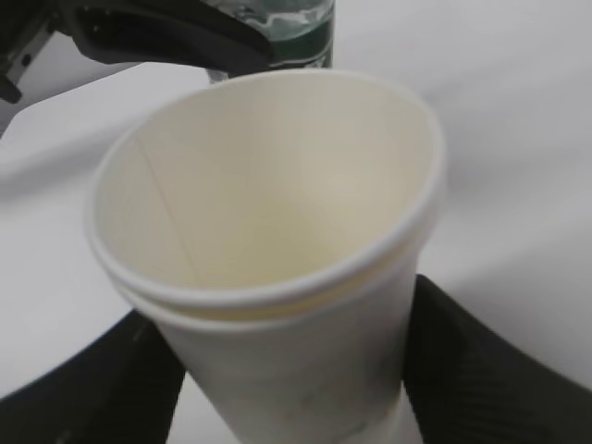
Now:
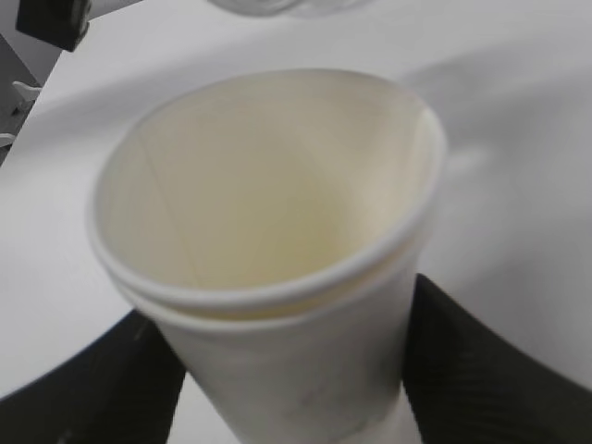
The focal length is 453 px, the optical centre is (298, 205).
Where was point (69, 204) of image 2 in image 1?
[21, 252]
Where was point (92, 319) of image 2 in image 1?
[53, 341]
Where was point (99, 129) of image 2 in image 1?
[49, 187]
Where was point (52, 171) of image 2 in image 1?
[0, 227]
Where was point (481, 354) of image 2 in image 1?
on the gripper
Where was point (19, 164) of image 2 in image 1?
out of view
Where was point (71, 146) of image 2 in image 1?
[20, 205]
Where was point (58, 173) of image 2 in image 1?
[8, 228]
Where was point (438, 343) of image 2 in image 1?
on the gripper
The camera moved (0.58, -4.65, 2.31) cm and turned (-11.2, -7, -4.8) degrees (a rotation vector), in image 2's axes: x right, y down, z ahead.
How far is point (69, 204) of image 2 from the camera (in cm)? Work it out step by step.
Same point in image 1: (21, 252)
Lens distortion: small
With the camera's turn undone = (21, 252) rotated by (11.2, 7, 4.8) degrees = (92, 143)
Disparity in y = 143 − 204 = -61 px
Pixels from centre = 143 − 205 = -62 px
Depth = (focal length × move down − pixels from centre × move ahead) ÷ disparity = (453 × (-4.65) − (-62) × 2.31) ÷ (-61) = (-2106.45 − (-143.22)) ÷ (-61) = -1963.23 ÷ (-61) = 32.2 cm
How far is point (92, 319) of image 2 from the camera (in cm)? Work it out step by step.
Same point in image 1: (53, 341)
Lens distortion: small
With the camera's turn undone = (53, 341) rotated by (11.2, 7, 4.8) degrees = (121, 227)
Disparity in y = 227 − 319 = -92 px
Pixels from centre = 227 − 205 = 22 px
Depth = (focal length × move down − pixels from centre × move ahead) ÷ disparity = (453 × (-4.65) − 22 × 2.31) ÷ (-92) = (-2106.45 − 50.82) ÷ (-92) = -2157.27 ÷ (-92) = 23.4 cm
